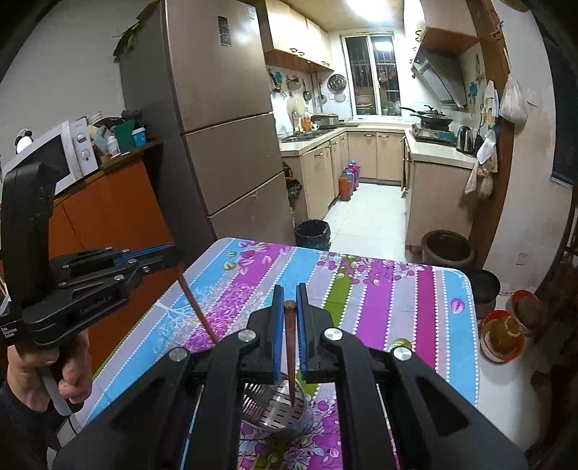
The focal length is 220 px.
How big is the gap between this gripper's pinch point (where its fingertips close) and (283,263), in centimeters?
45.4

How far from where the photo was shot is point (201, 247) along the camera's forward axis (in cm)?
101.6

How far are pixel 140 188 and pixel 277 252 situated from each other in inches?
26.30

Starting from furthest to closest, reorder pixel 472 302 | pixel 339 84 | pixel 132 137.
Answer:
pixel 339 84 > pixel 132 137 > pixel 472 302

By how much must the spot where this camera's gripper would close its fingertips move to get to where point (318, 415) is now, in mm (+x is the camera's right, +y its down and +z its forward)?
(43, 234, 130)

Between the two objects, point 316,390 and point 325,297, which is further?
point 325,297

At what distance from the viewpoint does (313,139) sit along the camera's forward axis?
186.8 cm

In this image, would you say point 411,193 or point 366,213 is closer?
point 411,193

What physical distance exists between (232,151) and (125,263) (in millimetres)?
848

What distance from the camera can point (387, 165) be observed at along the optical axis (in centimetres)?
257.3

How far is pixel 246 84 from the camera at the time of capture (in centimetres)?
82.7

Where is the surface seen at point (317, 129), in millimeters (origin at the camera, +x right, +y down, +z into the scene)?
(347, -1371, 2535)

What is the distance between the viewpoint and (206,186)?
0.80 metres

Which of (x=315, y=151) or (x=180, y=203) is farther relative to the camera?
(x=315, y=151)

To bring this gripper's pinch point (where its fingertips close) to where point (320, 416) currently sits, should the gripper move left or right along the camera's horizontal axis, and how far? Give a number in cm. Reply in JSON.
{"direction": "right", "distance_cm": 4.6}

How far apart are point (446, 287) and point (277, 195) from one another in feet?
3.19

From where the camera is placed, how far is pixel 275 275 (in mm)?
548

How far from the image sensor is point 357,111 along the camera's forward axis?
2789 millimetres

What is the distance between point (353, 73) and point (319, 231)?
2565 millimetres

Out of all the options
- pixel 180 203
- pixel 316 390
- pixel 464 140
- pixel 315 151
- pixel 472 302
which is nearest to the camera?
pixel 316 390

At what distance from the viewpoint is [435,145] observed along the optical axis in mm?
1376

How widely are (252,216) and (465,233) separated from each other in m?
1.46

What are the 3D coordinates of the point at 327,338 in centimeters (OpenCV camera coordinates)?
(1.3, 3.5, 7.2)

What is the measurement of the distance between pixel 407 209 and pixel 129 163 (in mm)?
1863

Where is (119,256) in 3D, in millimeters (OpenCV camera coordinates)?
(-143, 14, 145)

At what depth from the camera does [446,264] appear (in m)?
1.02

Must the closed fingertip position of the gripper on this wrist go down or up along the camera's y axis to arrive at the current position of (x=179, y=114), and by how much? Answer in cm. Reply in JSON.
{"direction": "up", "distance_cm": 48.0}
